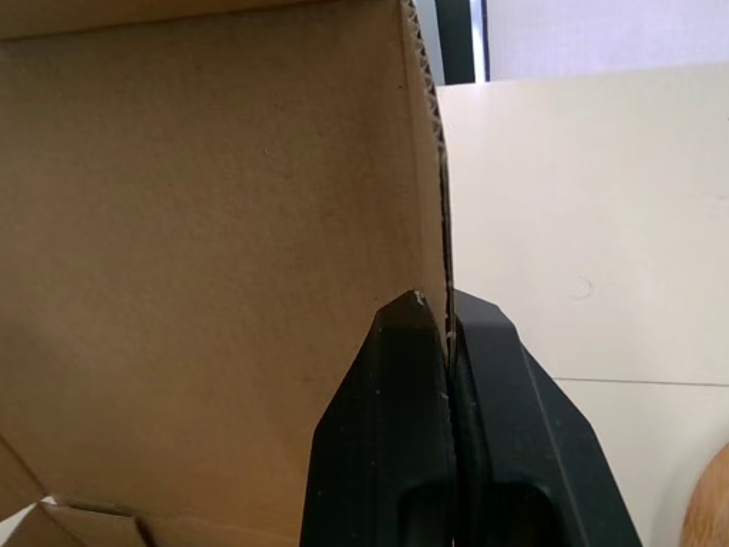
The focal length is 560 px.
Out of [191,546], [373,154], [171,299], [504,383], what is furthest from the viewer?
[191,546]

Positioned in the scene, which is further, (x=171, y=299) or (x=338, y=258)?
(x=171, y=299)

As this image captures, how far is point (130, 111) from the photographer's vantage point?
4.67 inches

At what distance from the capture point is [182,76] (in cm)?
10.9

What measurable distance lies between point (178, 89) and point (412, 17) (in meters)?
0.052

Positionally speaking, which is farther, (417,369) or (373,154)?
(373,154)

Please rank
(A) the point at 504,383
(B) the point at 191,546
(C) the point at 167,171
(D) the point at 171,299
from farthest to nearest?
1. (B) the point at 191,546
2. (D) the point at 171,299
3. (C) the point at 167,171
4. (A) the point at 504,383

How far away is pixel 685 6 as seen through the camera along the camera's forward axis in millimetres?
673

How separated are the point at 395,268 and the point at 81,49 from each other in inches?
3.13

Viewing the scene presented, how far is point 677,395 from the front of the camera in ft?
0.866

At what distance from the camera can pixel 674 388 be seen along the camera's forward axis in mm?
268

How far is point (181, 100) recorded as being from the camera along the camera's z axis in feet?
0.366

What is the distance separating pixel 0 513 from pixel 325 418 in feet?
0.754

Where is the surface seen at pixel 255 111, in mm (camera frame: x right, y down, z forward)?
(-21, -31, 106)

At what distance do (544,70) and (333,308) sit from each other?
76.3cm

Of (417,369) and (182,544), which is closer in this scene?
(417,369)

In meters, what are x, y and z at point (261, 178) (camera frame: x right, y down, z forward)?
(-0.021, -0.019, 0.114)

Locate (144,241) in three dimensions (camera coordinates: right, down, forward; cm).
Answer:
(-5.3, -0.8, 13.7)

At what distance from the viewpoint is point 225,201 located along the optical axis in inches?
4.74

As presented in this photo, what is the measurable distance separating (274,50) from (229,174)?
0.029 m

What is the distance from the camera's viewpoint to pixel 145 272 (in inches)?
5.60

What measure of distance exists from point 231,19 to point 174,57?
0.053ft

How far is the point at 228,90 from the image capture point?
106 mm
